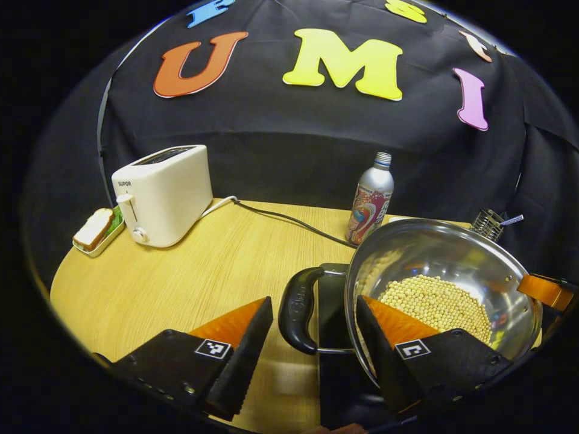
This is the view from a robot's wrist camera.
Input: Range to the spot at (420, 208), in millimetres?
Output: The camera is 531mm from the spot at (420, 208).
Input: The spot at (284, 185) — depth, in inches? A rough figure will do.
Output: 23in from the camera.
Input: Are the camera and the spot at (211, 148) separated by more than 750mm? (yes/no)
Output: No.
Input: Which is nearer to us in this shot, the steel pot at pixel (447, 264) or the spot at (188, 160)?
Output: The steel pot at pixel (447, 264) is nearer.
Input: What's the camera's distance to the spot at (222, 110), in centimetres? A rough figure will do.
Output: Maybe 45cm.
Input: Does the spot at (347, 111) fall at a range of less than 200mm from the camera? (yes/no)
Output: No.
